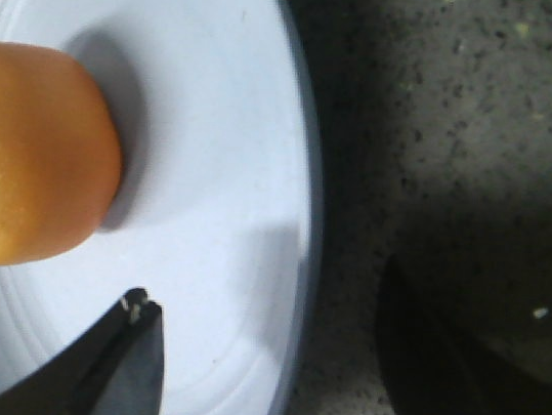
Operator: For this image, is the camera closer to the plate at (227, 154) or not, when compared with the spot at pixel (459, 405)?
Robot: No
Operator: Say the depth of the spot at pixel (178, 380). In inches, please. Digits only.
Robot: 6.8
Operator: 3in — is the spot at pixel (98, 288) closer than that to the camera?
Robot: No
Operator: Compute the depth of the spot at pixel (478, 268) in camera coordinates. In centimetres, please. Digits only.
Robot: 11.4
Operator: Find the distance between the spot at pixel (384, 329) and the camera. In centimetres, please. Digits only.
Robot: 10.9
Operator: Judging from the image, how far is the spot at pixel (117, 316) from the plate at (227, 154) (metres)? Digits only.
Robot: 0.066
